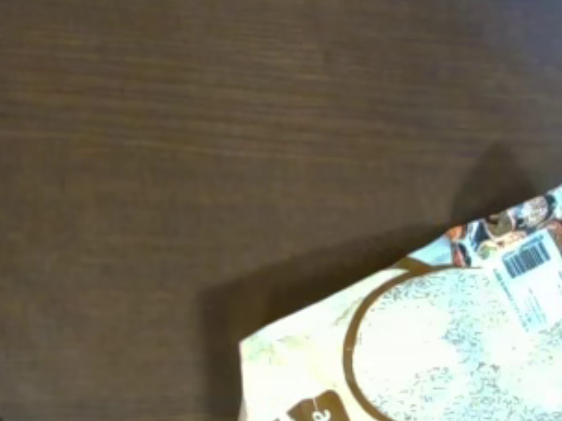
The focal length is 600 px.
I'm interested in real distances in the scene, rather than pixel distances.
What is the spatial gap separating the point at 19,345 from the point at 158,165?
0.117 m

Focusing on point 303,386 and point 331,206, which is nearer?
point 303,386

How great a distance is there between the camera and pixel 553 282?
0.324 metres

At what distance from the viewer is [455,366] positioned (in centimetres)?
32.0

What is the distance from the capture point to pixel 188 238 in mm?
321

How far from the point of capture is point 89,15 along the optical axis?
1.045 feet

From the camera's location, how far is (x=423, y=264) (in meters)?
0.323

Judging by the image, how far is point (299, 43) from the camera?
0.331m

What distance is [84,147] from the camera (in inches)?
12.46

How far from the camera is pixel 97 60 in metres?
0.318

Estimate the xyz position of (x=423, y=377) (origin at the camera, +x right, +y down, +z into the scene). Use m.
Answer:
(0.077, 0.090, 0.315)

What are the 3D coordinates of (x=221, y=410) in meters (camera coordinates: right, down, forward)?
(-0.032, 0.109, 0.321)

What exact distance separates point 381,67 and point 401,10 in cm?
3.4

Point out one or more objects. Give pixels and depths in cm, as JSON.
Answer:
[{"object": "coffee pouch", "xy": [431, 382], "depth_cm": 31.6}]

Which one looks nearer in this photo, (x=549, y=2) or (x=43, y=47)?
(x=43, y=47)

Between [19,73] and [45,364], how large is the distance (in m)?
0.149

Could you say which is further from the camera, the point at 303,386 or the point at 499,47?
the point at 499,47

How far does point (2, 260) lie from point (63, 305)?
0.038 metres
